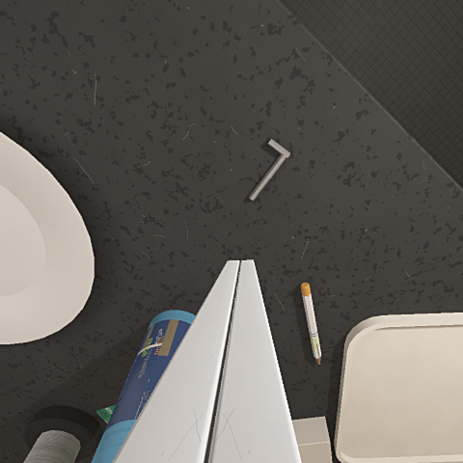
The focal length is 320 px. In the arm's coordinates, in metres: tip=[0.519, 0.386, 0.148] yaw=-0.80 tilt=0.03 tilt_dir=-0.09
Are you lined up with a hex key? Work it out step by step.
Hex key: pixel (272, 169)
Spot straight below the gripper: (249, 164)
Gap right in the picture ≈ 0.018 m
Gap up in the picture ≈ -0.004 m
Picture right, in the arm's axes = (cos(yaw), sin(yaw)) = (cos(-0.80), sin(-0.80)) = (0.697, -0.717)
Picture up, in the arm's axes = (-sin(yaw), cos(yaw)) = (0.717, 0.697)
Move = gap right × picture right + gap up × picture up = 0.018 × (0.697, -0.717) + (-0.004) × (0.717, 0.697) = (0.010, -0.016) m
Goal = tip + move = (0.519, 0.386) + (0.010, -0.016) = (0.529, 0.370) m
Length of the move = √(0.010² + (-0.016)²) = 0.019 m
Lined up (within 0.02 m)? 0.019 < 0.02, so yes
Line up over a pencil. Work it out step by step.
Pencil: pixel (311, 321)
Spot straight below the gripper: (249, 164)
Gap right in the picture ≈ 0.056 m
Gap up in the picture ≈ -0.170 m
Picture right, in the arm's axes = (cos(yaw), sin(yaw)) = (cos(-0.80), sin(-0.80)) = (0.697, -0.717)
Picture up, in the arm's axes = (-sin(yaw), cos(yaw)) = (0.717, 0.697)
Move = gap right × picture right + gap up × picture up = 0.056 × (0.697, -0.717) + (-0.170) × (0.717, 0.697) = (-0.083, -0.159) m
Goal = tip + move = (0.519, 0.386) + (-0.083, -0.159) = (0.436, 0.227) m
Length of the move = √((-0.083)² + (-0.159)²) = 0.179 m
Lined up before the move (within 0.02 m)? 0.179 ≥ 0.02, so no
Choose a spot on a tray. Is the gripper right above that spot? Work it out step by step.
Tray: pixel (440, 385)
Spot straight below the gripper: (249, 164)
Gap right in the picture ≈ 0.221 m
Gap up in the picture ≈ -0.285 m
Picture right, in the arm's axes = (cos(yaw), sin(yaw)) = (cos(-0.80), sin(-0.80)) = (0.697, -0.717)
Picture up, in the arm's axes = (-sin(yaw), cos(yaw)) = (0.717, 0.697)
Move = gap right × picture right + gap up × picture up = 0.221 × (0.697, -0.717) + (-0.285) × (0.717, 0.697) = (-0.050, -0.357) m
Goal = tip + move = (0.519, 0.386) + (-0.050, -0.357) = (0.469, 0.029) m
Length of the move = √((-0.050)² + (-0.357)²) = 0.360 m
Lined up (within 0.02 m)? 0.360 ≥ 0.02, so no
